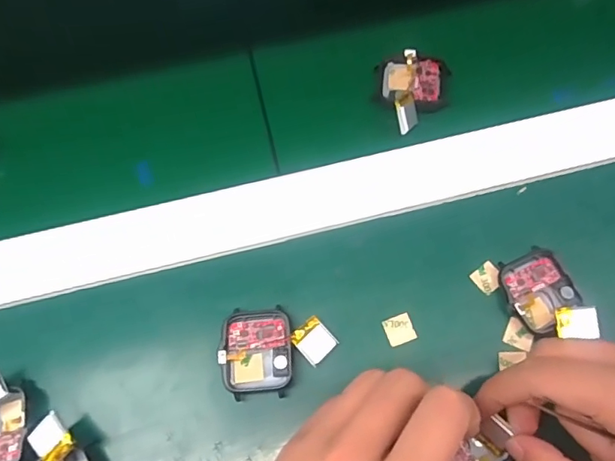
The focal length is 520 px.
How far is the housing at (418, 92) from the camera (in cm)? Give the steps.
Edge pixels: (380, 100), (444, 62)
Real size ≈ 4.7 cm
Apparent size = √((444 - 380)² + (100 - 62)²) = 74 px
Depth = focal length · real size / apparent size = 520 · 4.7 / 74 = 33.0 cm
